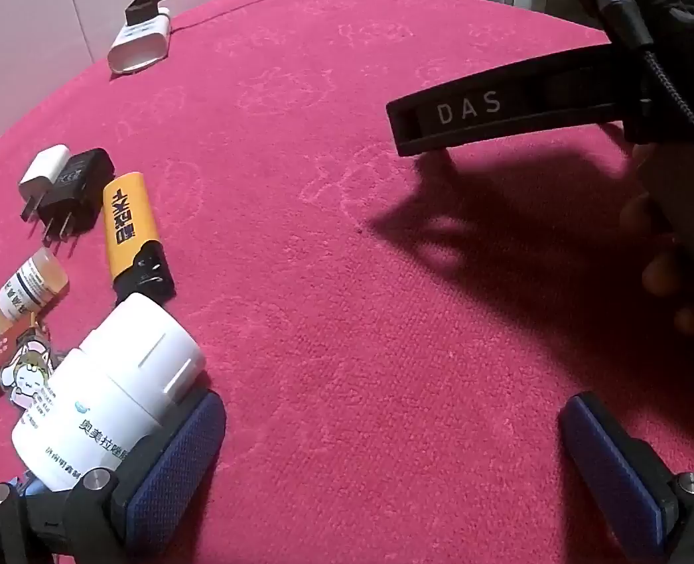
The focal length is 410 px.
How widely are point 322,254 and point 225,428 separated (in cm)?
7.1

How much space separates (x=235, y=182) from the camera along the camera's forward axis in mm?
181

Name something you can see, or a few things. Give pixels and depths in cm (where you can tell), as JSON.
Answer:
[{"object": "black plug adapter", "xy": [67, 184], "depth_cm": 16.1}, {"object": "white pill bottle", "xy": [112, 389], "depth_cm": 9.0}, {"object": "white power strip", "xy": [138, 37], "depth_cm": 26.8}, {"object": "red tablecloth", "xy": [372, 263], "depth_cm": 14.7}, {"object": "small dropper bottle", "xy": [22, 295]}, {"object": "yellow lighter", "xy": [133, 230], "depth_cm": 14.8}]

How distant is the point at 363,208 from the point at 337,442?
0.093m

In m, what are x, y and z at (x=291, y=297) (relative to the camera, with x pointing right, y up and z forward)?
(-0.019, -0.005, 0.141)

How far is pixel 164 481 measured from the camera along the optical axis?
0.077 metres

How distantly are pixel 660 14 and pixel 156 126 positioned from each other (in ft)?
0.836

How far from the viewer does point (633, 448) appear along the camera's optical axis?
0.071m

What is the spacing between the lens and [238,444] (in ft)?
0.364

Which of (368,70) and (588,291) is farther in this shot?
(368,70)

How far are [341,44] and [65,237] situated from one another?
0.756 ft

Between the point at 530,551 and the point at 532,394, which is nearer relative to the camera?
the point at 530,551

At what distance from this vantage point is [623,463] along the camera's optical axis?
68mm

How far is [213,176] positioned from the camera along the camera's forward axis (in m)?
0.185

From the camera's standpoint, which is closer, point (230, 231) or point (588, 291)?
point (588, 291)

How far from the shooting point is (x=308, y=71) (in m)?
0.246

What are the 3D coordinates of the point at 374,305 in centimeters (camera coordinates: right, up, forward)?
(0.9, -0.8, 13.6)

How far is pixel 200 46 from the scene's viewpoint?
0.302 metres
